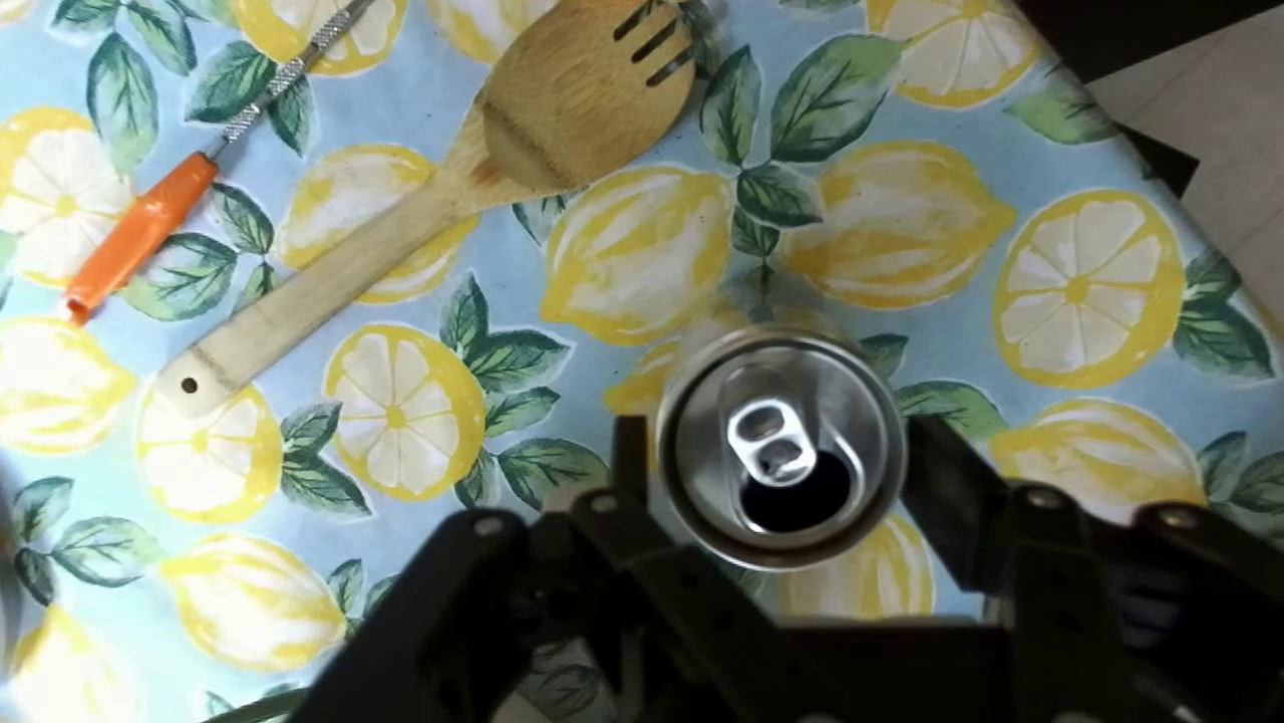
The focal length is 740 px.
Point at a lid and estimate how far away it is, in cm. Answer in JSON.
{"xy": [782, 428], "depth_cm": 15.6}
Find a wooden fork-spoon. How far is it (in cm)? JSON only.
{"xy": [582, 96], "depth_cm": 28.9}
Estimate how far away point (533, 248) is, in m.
0.311
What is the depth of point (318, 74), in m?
0.306
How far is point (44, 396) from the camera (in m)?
0.346
